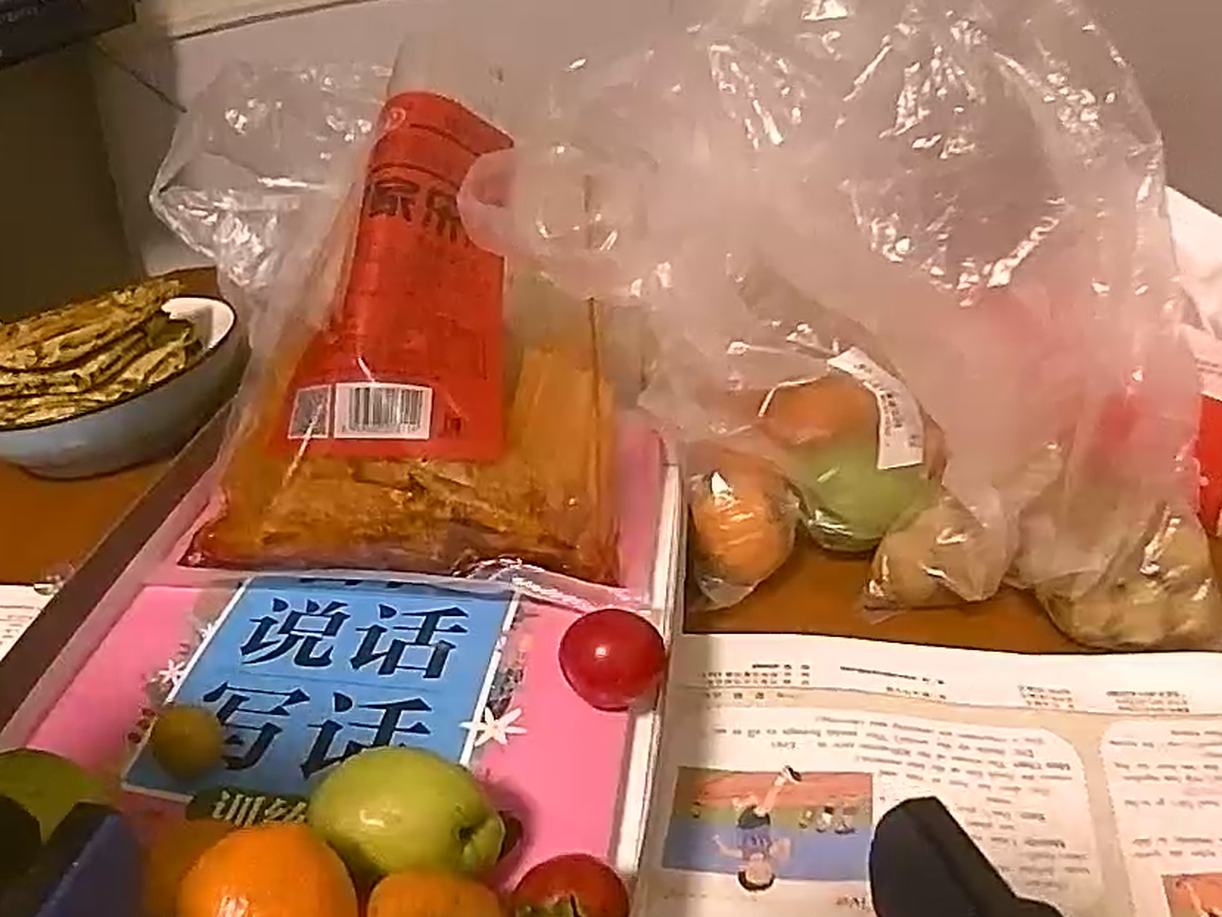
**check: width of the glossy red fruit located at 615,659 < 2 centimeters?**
Nope.

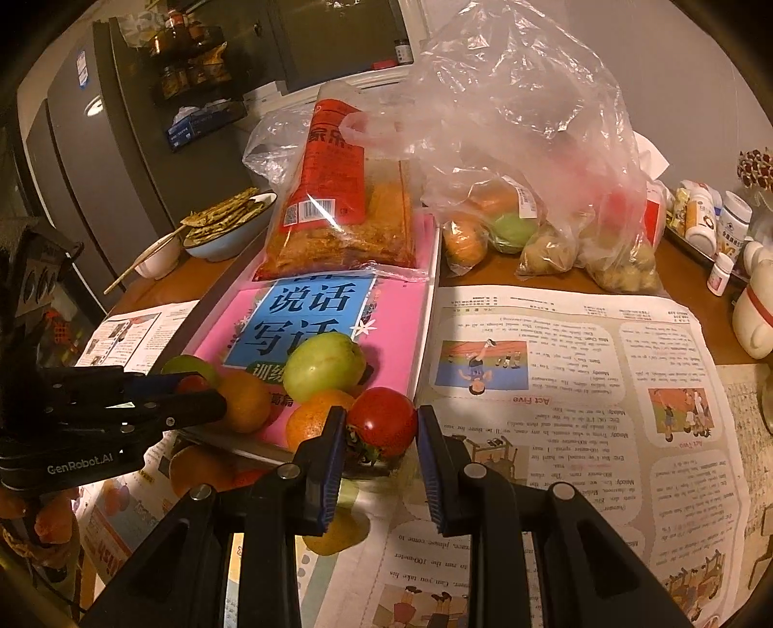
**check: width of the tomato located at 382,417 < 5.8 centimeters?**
Yep.

